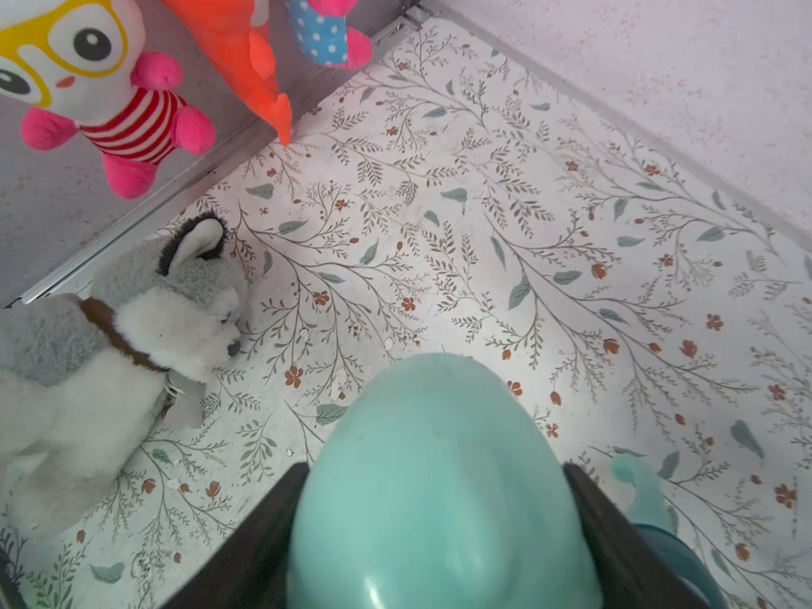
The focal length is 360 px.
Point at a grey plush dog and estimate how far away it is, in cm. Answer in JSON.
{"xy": [47, 375], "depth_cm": 23.8}
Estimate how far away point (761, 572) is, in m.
0.28
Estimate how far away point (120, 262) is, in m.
0.28
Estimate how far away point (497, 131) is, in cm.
44.6
